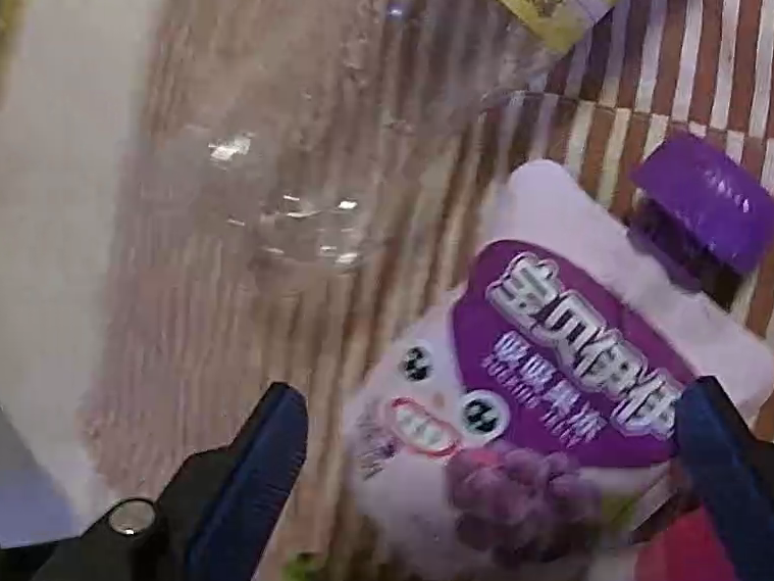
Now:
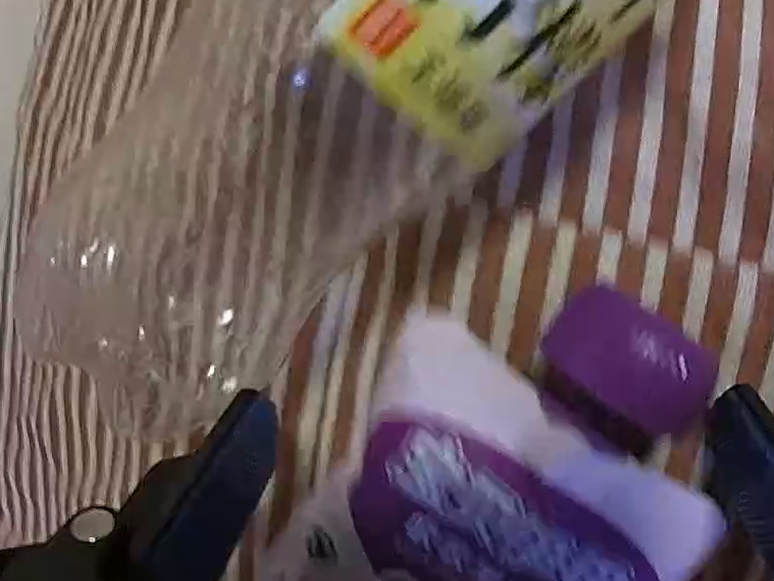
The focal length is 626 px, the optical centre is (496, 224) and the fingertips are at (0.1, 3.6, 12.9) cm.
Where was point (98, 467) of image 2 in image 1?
[212, 351]
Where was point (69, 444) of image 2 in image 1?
[185, 335]
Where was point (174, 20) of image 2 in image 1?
out of view
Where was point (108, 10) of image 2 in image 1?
out of view
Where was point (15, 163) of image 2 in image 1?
[143, 92]
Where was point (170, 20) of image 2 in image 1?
out of view
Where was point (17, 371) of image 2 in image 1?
[134, 274]
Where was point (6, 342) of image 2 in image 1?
[123, 250]
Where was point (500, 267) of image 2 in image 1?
[564, 149]
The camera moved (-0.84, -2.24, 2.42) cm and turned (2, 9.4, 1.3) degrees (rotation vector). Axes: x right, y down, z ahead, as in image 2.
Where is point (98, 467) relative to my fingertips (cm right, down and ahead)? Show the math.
Match in image 1: (212, 351)
Lens distortion: too large to triangulate
Depth by eye ≈ 15.4 cm
Right of the camera ≈ -12.3 cm
Down from the camera ≈ 7.5 cm
Offset = (right, down, depth) - fingertips = (-12.3, 7.5, 15.4) - (0.1, 3.6, 12.9) = (-12.4, 3.9, 2.5) cm
Between the fingers? no
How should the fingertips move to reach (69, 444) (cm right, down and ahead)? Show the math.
Match in image 1: (185, 335)
Lens distortion: too large to triangulate
Depth by eye ≈ 15.9 cm
Right of the camera ≈ -13.9 cm
Down from the camera ≈ 7.2 cm
Offset = (right, down, depth) - fingertips = (-13.9, 7.2, 15.9) - (0.1, 3.6, 12.9) = (-14.0, 3.6, 3.0) cm
Between the fingers? no
